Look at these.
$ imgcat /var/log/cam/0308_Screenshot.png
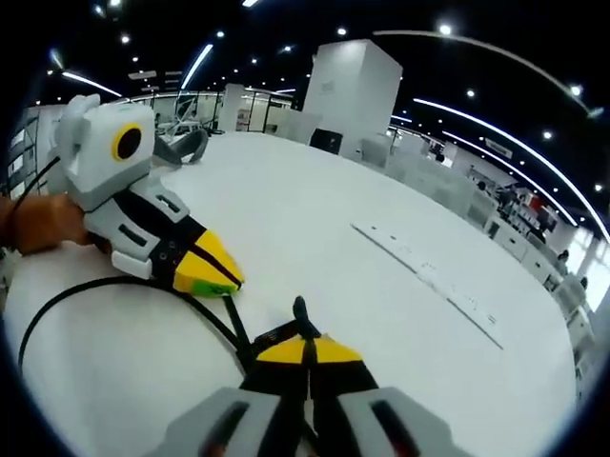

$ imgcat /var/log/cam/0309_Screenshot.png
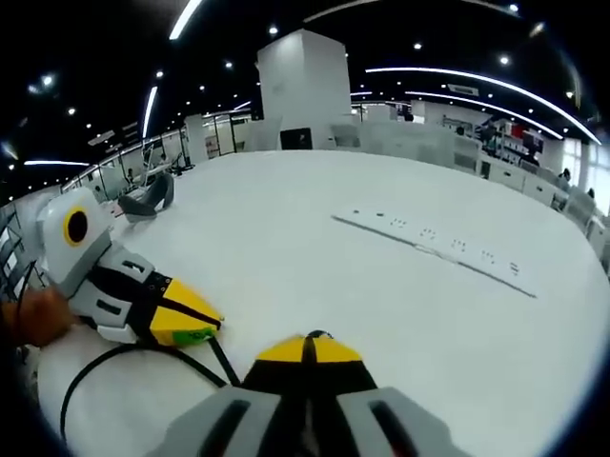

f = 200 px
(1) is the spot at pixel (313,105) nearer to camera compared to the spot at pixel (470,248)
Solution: No
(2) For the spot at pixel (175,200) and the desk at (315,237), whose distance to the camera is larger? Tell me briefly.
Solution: It would be the spot at pixel (175,200).
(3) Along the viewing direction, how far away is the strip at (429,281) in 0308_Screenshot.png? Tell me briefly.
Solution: The strip at (429,281) in 0308_Screenshot.png sits about 21.7cm away.
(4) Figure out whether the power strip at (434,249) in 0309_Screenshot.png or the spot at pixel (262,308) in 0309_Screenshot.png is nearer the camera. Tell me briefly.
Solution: I'd say the spot at pixel (262,308) in 0309_Screenshot.png.
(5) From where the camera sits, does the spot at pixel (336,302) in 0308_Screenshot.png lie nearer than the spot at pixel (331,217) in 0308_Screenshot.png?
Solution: Yes
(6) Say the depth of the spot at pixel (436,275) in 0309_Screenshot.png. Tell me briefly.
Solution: It's roughly 16.1cm from the lens.
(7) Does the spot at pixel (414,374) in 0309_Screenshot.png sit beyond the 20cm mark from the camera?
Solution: No
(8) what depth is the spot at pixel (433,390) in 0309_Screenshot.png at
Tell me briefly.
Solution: 7.8cm.
